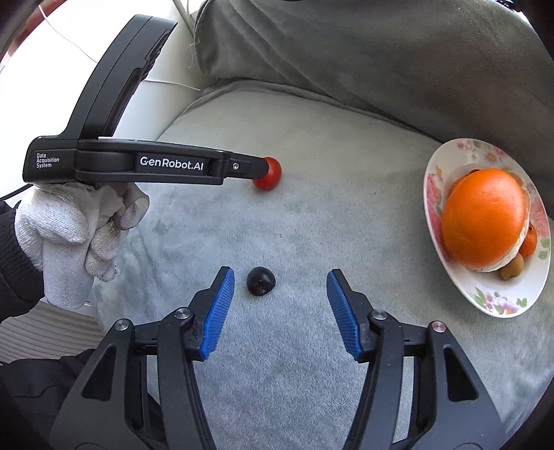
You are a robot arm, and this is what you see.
Q1. Give your best guess for how wide the small dark fruit is. [cm] No need to be exact. Number only.
A1. 2

